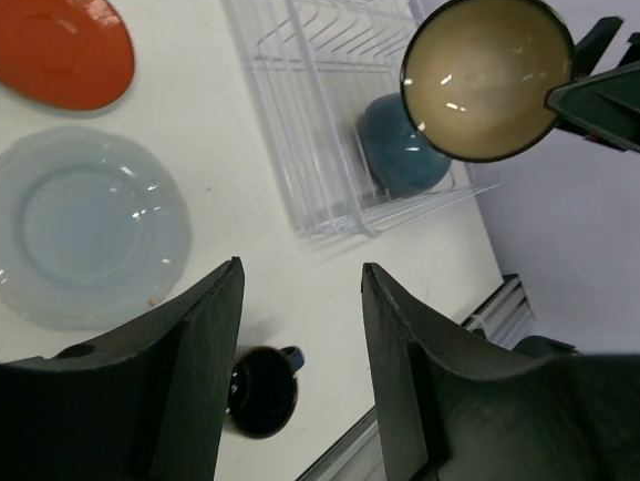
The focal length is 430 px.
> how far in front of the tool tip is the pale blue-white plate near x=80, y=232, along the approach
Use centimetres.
roughly 11.1 cm
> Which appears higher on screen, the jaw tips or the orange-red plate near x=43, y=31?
the orange-red plate near x=43, y=31
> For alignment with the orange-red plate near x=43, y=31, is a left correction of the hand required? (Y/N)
Y
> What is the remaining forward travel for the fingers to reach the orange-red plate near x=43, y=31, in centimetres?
roughly 23.4 cm
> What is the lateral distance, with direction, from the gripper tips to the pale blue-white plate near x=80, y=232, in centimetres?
left: 17.2 cm
